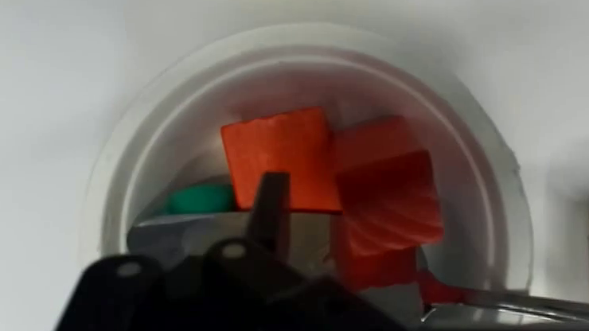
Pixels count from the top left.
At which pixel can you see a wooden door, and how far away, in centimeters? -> Not in this picture.
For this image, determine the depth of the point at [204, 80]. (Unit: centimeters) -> 20.9 centimeters.
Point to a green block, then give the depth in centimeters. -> [200, 197], 22.7 centimeters
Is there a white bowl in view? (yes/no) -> Yes.
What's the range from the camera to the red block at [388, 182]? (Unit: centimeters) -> 17.7 centimeters.
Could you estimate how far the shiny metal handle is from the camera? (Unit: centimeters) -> 16.8 centimeters.
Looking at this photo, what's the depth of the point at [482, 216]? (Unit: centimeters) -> 19.9 centimeters.
